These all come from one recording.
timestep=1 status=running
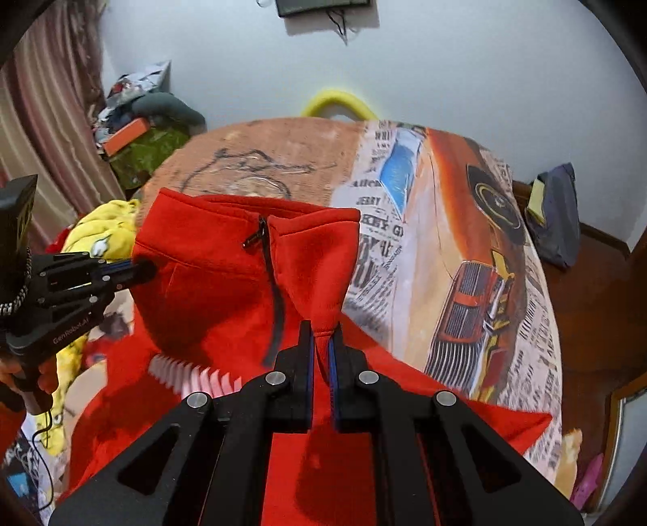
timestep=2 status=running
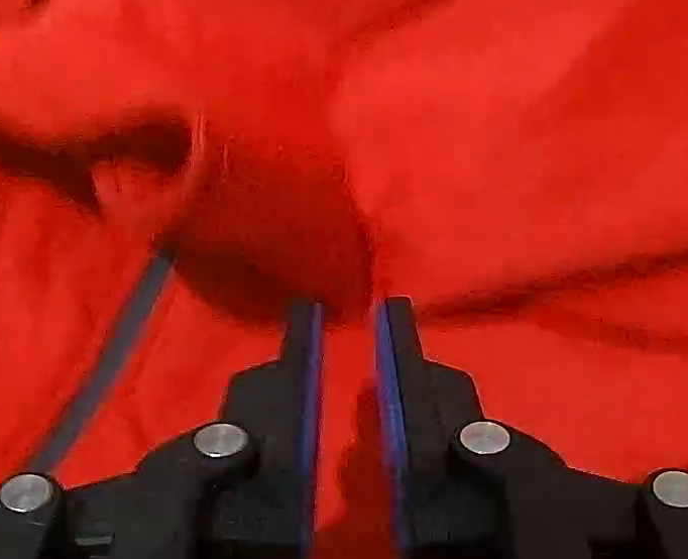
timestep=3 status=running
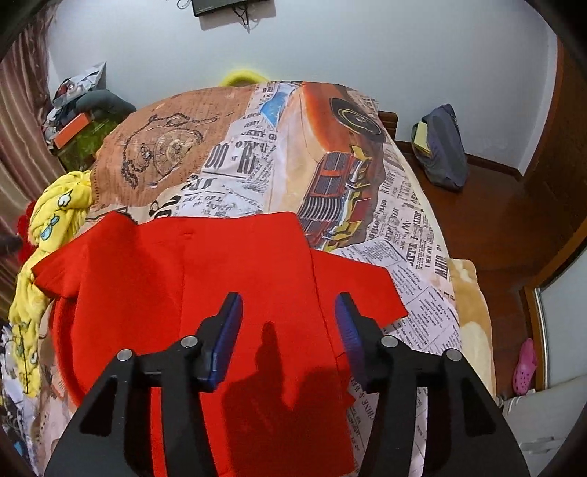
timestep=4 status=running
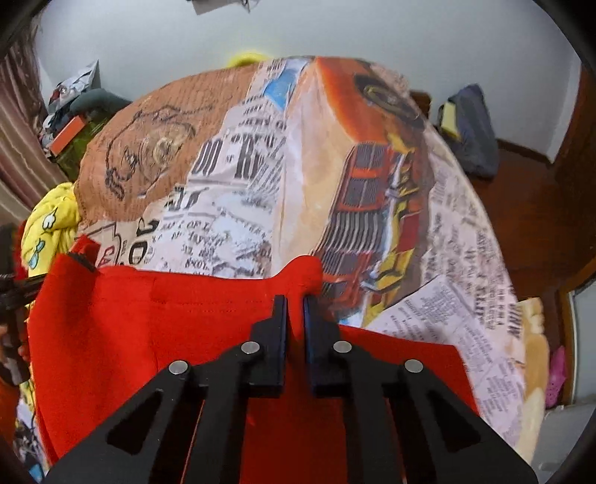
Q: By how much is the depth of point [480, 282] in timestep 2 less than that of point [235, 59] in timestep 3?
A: 29.9 inches
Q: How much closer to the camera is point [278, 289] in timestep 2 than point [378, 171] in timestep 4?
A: 2.6 inches
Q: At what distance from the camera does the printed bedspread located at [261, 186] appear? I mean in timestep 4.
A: 10.2 inches
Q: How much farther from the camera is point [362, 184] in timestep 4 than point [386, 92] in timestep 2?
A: 2.0 inches
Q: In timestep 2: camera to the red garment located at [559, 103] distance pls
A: 6.9 inches
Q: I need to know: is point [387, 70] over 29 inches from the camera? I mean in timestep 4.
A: Nope
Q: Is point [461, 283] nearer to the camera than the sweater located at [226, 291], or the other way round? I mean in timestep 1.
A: The sweater located at [226, 291]
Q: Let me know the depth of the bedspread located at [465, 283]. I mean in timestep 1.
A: 10.8 inches
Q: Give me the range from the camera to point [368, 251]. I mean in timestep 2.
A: 7.1 inches
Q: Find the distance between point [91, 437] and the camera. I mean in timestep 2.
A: 6.9 inches
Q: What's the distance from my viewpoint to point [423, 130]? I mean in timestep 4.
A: 11.7 inches
